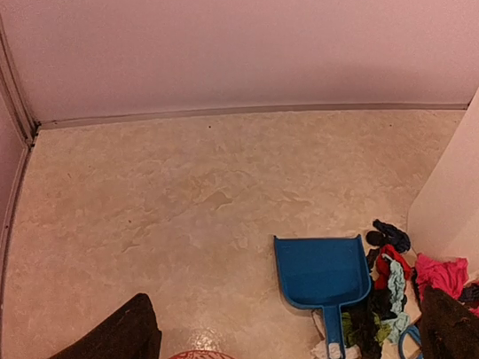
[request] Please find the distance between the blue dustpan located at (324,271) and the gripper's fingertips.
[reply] 332 millimeters.
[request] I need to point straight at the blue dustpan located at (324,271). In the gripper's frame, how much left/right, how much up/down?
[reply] 53 millimeters to the right, 231 millimeters down.
